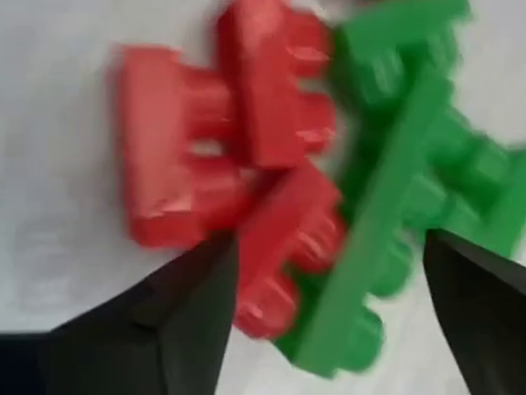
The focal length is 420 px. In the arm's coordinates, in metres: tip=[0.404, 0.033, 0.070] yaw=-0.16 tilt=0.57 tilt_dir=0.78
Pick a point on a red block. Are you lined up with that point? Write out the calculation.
Red block: at (292, 230)
Going straight down, the gripper lands at: (286, 245)
Gap right in the picture ~ 0.002 m
Gap up in the picture ~ 0.005 m
Picture right, in the arm's axes = (cos(yaw), sin(yaw)) = (cos(-0.16), sin(-0.16)) = (0.987, -0.159)
Picture up, in the arm's axes = (-sin(yaw), cos(yaw)) = (0.159, 0.987)
Move = gap right * picture right + gap up * picture up = 0.002 * (0.987, -0.159) + 0.005 * (0.159, 0.987) = (0.003, 0.005) m
Goal = tip + move = (0.404, 0.033) + (0.003, 0.005) = (0.407, 0.038) m
Distance to move = sqrt(0.003**2 + 0.005**2) = 0.006 m
Lined up (within 0.02 m)? 0.006 < 0.02, so yes
